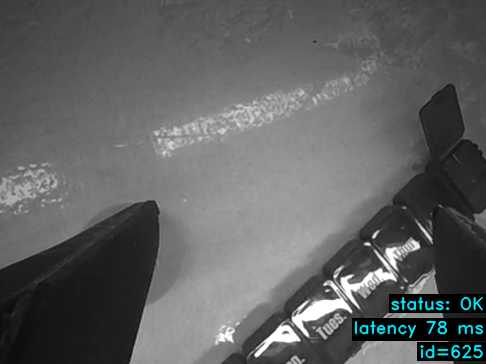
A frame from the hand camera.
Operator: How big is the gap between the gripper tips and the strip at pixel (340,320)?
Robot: That's about 133 millimeters.
